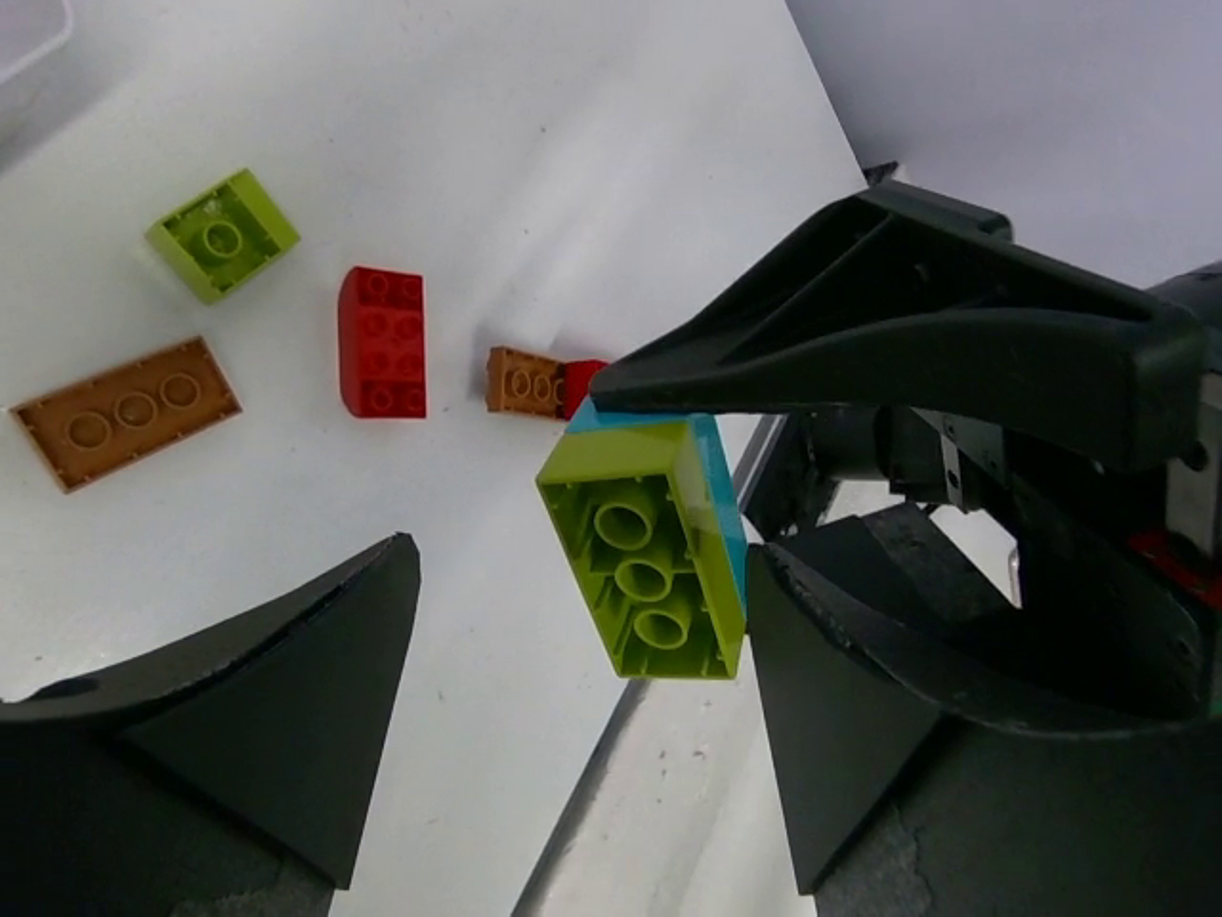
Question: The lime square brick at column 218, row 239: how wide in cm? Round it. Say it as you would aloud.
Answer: four centimetres

